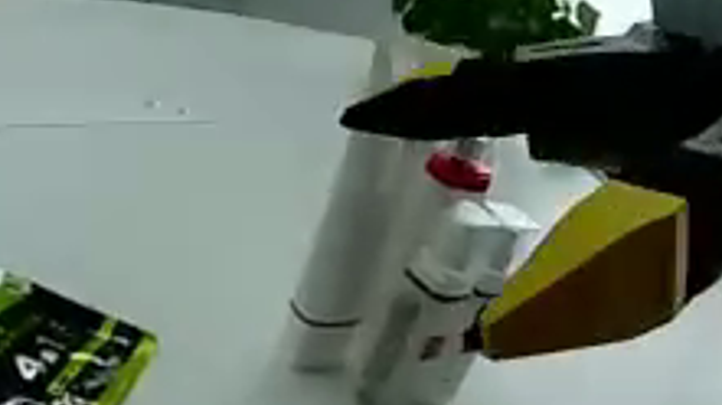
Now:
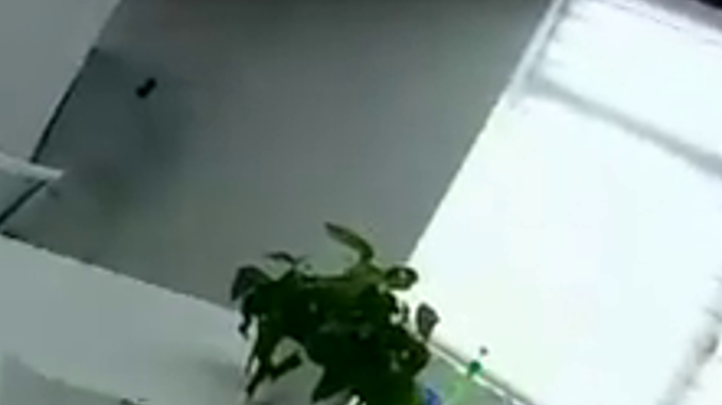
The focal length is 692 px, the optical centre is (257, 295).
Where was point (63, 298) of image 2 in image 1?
[220, 42]
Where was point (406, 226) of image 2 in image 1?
out of view
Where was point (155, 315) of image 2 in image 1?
[313, 48]
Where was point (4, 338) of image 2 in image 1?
[173, 77]
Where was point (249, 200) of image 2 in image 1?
out of view
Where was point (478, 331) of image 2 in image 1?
hidden
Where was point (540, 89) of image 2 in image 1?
out of view
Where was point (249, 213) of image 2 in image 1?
out of view
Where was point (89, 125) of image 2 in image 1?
out of view
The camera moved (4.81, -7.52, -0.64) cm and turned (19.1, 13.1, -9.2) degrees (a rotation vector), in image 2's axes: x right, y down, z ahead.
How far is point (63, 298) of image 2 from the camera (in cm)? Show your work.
In image 1: (220, 42)
Lens distortion: too large to triangulate
Depth by eye ≈ 114.1 cm
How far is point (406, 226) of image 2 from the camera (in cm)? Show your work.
In image 1: out of view, so can't triangulate
Depth by eye ≈ 278.6 cm
